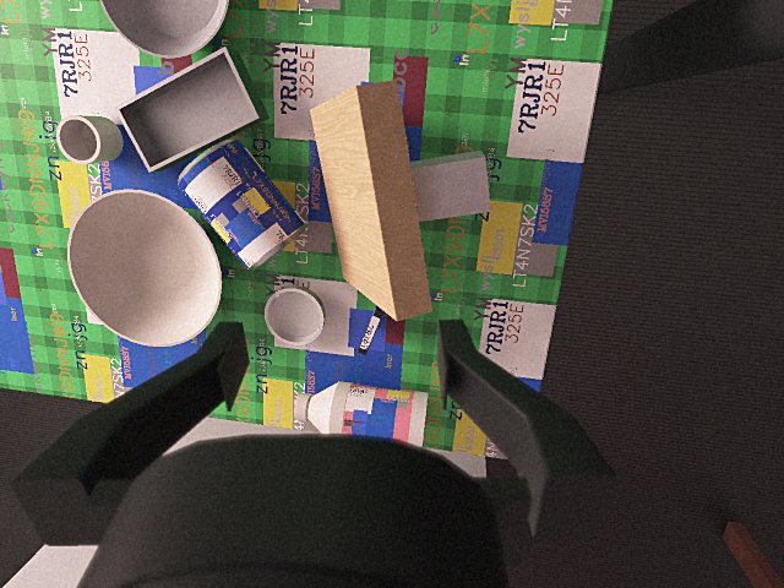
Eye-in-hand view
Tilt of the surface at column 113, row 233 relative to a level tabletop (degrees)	40
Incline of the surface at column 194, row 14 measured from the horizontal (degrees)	0
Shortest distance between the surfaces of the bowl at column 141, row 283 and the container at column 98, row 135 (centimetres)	3
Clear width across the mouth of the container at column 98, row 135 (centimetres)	4
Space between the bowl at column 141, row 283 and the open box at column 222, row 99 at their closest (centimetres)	2
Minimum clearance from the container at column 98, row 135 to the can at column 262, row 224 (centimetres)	9
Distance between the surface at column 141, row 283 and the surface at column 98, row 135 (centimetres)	17
